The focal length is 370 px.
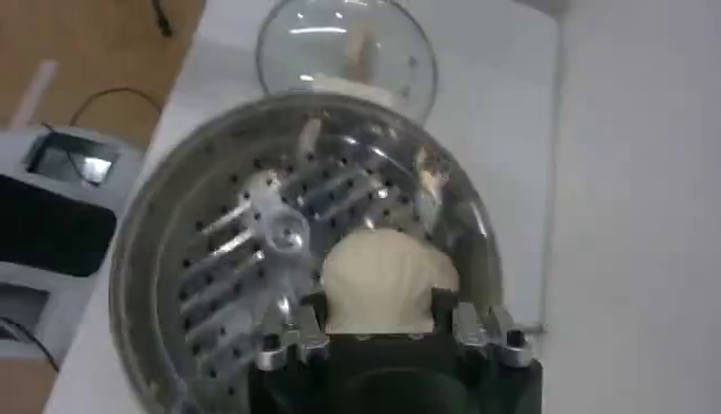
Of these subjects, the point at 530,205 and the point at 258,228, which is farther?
the point at 530,205

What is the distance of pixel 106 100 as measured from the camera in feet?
4.063

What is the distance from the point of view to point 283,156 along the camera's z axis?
1.207ft

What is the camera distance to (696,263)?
1.132 feet

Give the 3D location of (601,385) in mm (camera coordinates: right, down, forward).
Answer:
(269, 196, 411)

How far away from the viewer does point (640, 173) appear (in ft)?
1.418

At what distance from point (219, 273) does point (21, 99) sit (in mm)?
1371

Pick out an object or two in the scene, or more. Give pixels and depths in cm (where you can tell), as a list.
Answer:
- steamed baozi (389, 281)
- perforated tray (215, 271): 33.0 cm

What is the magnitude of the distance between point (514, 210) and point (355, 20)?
0.404m

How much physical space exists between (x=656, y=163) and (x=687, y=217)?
0.265 ft

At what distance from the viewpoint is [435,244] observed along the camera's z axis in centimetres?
36.7

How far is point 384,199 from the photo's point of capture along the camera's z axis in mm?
376

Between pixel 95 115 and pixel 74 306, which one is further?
pixel 95 115

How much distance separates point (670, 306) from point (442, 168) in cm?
27.1

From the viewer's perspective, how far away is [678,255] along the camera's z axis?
0.363 metres

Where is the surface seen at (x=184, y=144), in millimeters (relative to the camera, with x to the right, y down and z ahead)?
(-137, -52, 279)

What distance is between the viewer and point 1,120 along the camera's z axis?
115.5 cm

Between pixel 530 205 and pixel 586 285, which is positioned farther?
pixel 530 205
